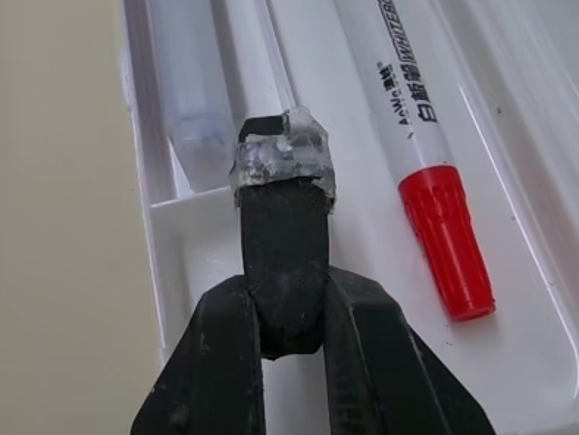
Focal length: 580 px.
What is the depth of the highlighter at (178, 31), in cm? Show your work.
True size ~ 1.7 cm
Edges: (151, 37), (214, 25)
Apparent size = sqrt((214 - 151)**2 + (37 - 25)**2) = 64 px
Distance from the camera = focal length * true size / apparent size = 580 * 1.7 / 64 = 15.4 cm
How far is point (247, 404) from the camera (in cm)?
6.7
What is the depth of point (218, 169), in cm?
14.2
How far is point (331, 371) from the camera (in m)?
0.086
